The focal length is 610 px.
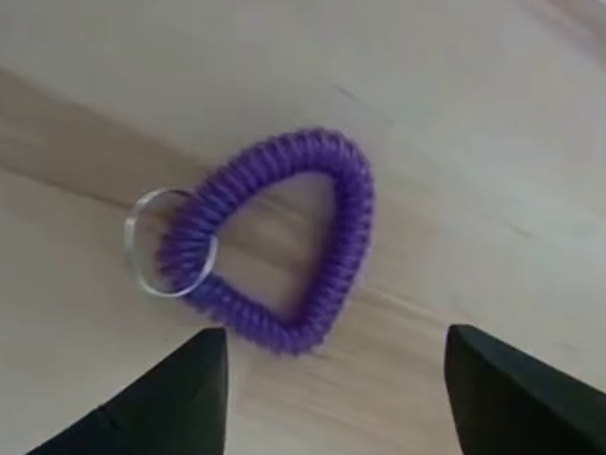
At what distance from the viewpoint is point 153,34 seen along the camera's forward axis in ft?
0.433

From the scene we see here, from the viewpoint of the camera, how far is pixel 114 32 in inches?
5.14

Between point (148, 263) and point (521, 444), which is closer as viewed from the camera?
point (521, 444)

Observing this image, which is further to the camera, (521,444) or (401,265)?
(401,265)

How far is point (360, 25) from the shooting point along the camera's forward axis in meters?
0.138

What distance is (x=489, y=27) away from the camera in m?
0.143

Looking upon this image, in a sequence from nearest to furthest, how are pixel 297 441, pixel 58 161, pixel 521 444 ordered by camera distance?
pixel 521 444
pixel 58 161
pixel 297 441

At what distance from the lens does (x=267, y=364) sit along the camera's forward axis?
15.2 centimetres

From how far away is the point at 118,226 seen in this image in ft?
0.456

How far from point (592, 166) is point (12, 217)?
140 millimetres

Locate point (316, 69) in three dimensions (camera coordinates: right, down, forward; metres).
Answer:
(0.003, -0.035, 0.139)

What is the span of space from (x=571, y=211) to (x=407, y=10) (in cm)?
6.6

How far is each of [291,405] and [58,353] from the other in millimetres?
59

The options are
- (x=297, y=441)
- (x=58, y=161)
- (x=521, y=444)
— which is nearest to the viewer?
(x=521, y=444)

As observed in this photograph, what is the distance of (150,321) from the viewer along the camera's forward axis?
0.145 meters

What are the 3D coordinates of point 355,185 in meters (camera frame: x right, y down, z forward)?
(0.012, -0.010, 0.143)

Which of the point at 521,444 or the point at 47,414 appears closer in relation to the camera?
the point at 521,444

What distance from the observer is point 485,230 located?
15.3 centimetres

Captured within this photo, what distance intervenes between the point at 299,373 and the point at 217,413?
6.6 cm

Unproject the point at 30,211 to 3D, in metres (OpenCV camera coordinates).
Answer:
(-0.061, -0.004, 0.135)

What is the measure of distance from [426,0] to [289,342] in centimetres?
8.6

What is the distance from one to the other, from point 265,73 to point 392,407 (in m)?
0.091

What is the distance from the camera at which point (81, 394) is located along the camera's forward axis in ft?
0.478
